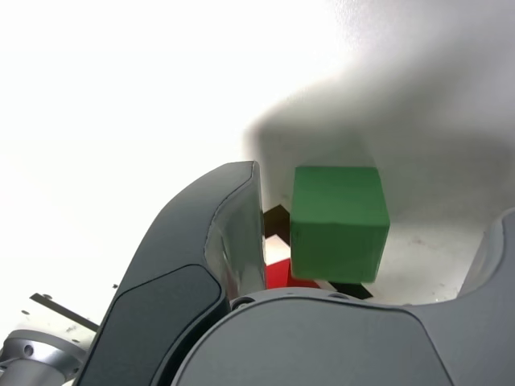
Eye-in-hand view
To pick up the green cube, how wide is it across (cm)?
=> 3.8 centimeters
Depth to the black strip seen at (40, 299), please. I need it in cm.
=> 31.0 centimeters
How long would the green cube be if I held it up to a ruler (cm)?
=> 5.5 centimeters
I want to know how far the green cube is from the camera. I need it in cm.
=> 12.7 centimeters
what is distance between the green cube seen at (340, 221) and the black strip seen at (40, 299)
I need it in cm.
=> 32.2 centimeters
